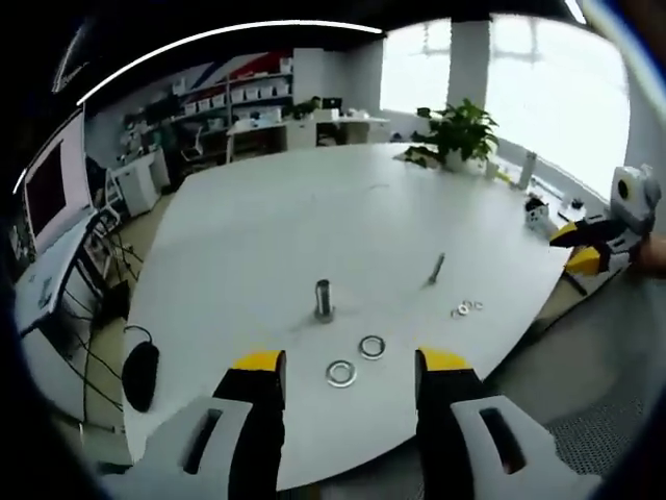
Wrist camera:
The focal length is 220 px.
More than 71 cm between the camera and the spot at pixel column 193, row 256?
no

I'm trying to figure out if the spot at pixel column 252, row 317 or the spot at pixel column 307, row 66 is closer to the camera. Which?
the spot at pixel column 252, row 317

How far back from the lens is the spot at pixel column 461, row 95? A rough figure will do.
195 cm

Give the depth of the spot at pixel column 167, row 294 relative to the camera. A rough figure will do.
30 cm

